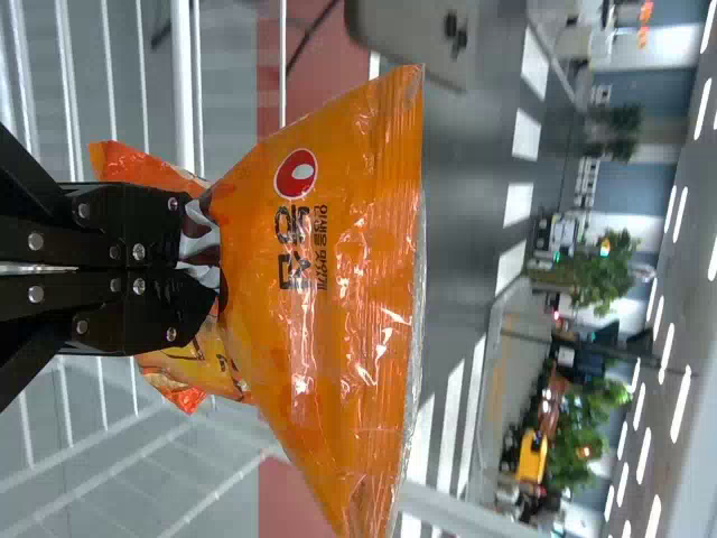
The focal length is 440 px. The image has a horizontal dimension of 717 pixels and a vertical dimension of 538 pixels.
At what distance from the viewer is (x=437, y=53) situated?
3.831 ft

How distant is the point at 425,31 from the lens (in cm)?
108.5

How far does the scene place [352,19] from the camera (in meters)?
0.854

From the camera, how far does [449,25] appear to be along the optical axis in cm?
120.4

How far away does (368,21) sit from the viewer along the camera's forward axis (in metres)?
0.865

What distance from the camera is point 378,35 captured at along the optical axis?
2.980ft

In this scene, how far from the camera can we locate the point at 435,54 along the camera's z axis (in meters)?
1.162

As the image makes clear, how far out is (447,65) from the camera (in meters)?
1.246
